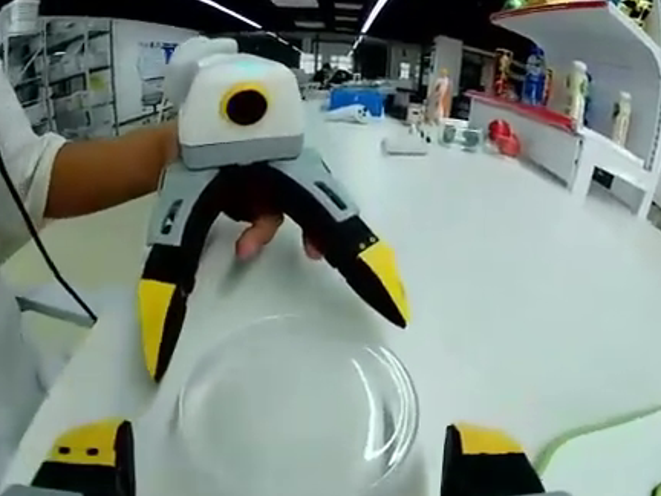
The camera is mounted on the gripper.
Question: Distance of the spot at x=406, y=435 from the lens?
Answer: Roughly 0.130 metres

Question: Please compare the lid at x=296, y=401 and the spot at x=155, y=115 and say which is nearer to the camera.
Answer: The lid at x=296, y=401

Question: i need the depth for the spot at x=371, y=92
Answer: Roughly 1.078 metres

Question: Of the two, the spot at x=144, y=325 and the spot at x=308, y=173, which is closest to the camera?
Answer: The spot at x=144, y=325

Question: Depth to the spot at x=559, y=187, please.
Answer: Roughly 0.621 metres

